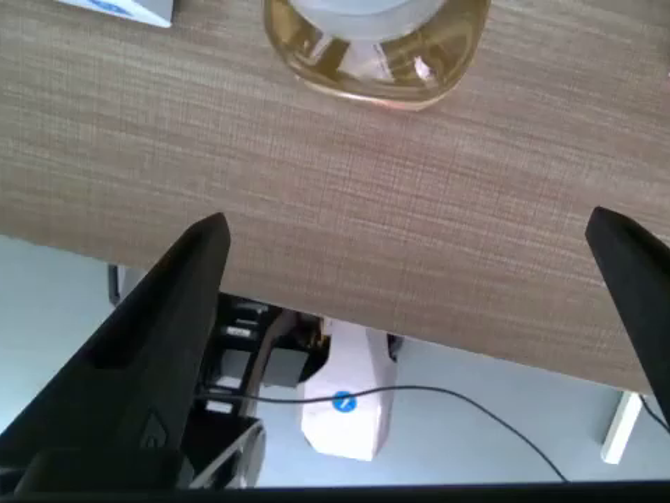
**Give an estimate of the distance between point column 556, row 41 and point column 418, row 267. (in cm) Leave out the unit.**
13.8

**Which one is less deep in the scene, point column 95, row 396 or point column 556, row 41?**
point column 95, row 396

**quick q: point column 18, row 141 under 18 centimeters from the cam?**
no

